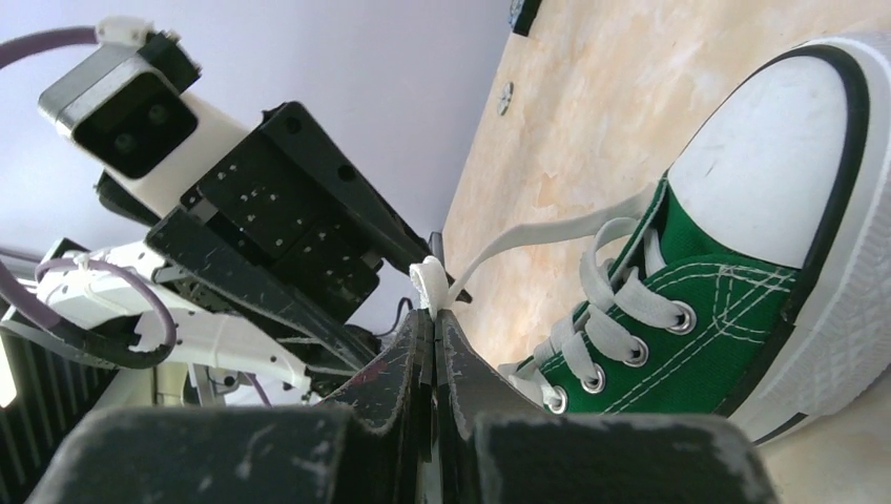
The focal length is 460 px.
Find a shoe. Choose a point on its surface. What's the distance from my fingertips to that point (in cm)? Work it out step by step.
Where the fingertips would meet: at (433, 317), depth ≈ 14.9 cm
Shoe: at (728, 324), depth ≈ 12.0 cm
Ahead = object depth − fingertip depth = 12.0 − 14.9 = -2.9 cm
Right of the fingertips ≈ 7.9 cm
Down from the fingertips ≈ -0.2 cm
Straight-line distance = √(ahead² + right² + down²) = √((-2.9)² + 7.9² + (-0.2)²) = 8.4 cm
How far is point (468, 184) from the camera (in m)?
0.650
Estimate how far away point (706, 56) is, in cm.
21.1
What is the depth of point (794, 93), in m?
0.114
